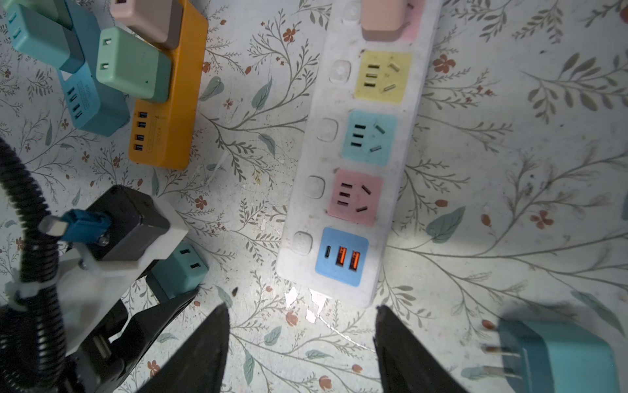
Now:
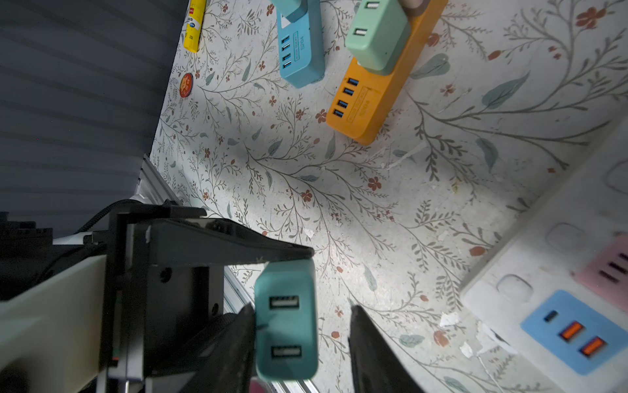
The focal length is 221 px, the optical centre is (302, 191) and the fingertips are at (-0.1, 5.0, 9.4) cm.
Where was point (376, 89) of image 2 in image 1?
[163, 116]
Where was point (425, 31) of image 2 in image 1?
[194, 61]
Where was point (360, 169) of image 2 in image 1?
[186, 194]
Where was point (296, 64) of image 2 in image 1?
[87, 112]
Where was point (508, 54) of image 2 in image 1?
[256, 67]
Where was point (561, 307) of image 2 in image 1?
[330, 241]
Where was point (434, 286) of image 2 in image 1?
[272, 273]
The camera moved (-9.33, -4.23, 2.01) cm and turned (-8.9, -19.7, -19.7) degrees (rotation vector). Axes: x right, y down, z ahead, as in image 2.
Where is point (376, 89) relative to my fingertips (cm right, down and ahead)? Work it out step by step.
Same point in image 1: (163, 116)
Lens distortion: small
Corrected for the turn = (163, 116) rotated by (8.9, 19.7, 19.7) degrees = (281, 59)
Parallax in x = 281 − 376 = -95 px
Pixels from centre = 281 − 302 = -21 px
Depth = (focal length × move right − pixels from centre × move ahead) ÷ parallax = (221 × (-9.33) − (-21) × 2.01) ÷ (-95) = (-2061.93 − (-42.21)) ÷ (-95) = -2019.72 ÷ (-95) = 21.3 cm
Right of the camera ≈ 7.2 cm
Down from the camera ≈ -9.2 cm
From the fingertips = (right, down, depth) − fingertips = (7.2, -9.2, 21.3) − (-0.1, 5.0, 9.4) = (7.3, -14.2, 11.9) cm
Would closing now pinch that exact spot? no
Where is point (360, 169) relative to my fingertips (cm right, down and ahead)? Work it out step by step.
Same point in image 1: (186, 194)
Lens distortion: small
Corrected for the turn = (186, 194) rotated by (8.9, 19.7, 19.7) degrees = (279, 137)
Parallax in x = 279 − 360 = -81 px
Pixels from centre = 279 − 302 = -23 px
Depth = (focal length × move right − pixels from centre × move ahead) ÷ parallax = (221 × (-9.33) − (-23) × 2.01) ÷ (-81) = (-2061.93 − (-46.23)) ÷ (-81) = -2015.7 ÷ (-81) = 24.9 cm
Right of the camera ≈ 6.5 cm
Down from the camera ≈ -2.3 cm
From the fingertips = (right, down, depth) − fingertips = (6.5, -2.3, 24.9) − (-0.1, 5.0, 9.4) = (6.6, -7.3, 15.5) cm
Would closing now pinch that exact spot? no
